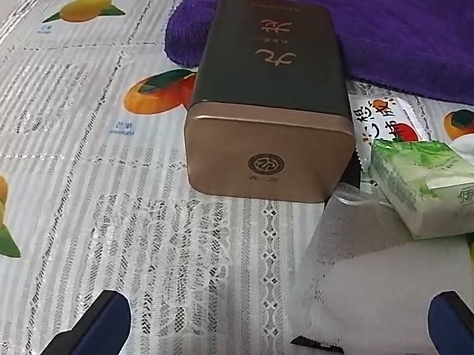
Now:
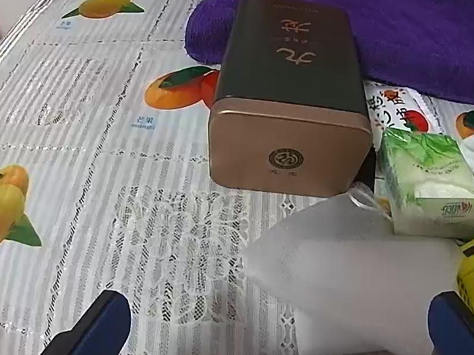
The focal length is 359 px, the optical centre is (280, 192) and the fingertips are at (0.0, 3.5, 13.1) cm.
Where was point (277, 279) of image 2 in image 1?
[259, 288]
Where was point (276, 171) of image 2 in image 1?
[256, 177]
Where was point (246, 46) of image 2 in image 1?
[224, 48]
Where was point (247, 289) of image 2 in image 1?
[228, 299]
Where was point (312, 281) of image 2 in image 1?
[296, 289]
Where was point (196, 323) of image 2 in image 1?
[177, 335]
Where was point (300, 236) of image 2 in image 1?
[283, 243]
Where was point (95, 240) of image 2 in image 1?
[73, 250]
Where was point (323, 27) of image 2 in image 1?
[304, 26]
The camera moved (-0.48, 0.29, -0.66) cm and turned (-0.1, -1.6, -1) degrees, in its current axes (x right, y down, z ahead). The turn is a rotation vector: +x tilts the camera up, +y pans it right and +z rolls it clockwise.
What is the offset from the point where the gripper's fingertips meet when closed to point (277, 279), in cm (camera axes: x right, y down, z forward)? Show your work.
In image 1: (259, 288)
Lens distortion: small
Corrected for the turn = (259, 288) rotated by (0.1, 1.6, 1) degrees = (267, 287)
Disparity in x = 267 − 277 = -10 px
Pixels from centre = 267 − 280 = -13 px
Depth = (focal length × move right − pixels from centre × move ahead) / disparity = (359 × (-0.48) − (-13) × (-0.66)) / (-10) = (-172.32 − 8.58) / (-10) = -180.9 / (-10) = 18.1 cm
Right of the camera = (x − centre x) × depth / focal length = (277 − 280) × 18.1 / 359 = -0.2 cm
Down from the camera = (y − centre y) × depth / focal length = (279 − 192) × 18.1 / 359 = 4.4 cm
From the fingertips = (right, down, depth) − fingertips = (-0.2, 4.4, 18.1) − (0.0, 3.5, 13.1) = (-0.2, 0.9, 5.0) cm
Between the fingers? no
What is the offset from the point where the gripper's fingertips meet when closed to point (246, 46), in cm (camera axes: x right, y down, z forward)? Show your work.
In image 1: (224, 48)
Lens distortion: too large to triangulate
Depth ≈ 18.4 cm
Right of the camera ≈ -1.9 cm
Down from the camera ≈ -8.0 cm
From the fingertips = (right, down, depth) − fingertips = (-1.9, -8.0, 18.4) − (0.0, 3.5, 13.1) = (-1.9, -11.5, 5.3) cm
Between the fingers? no
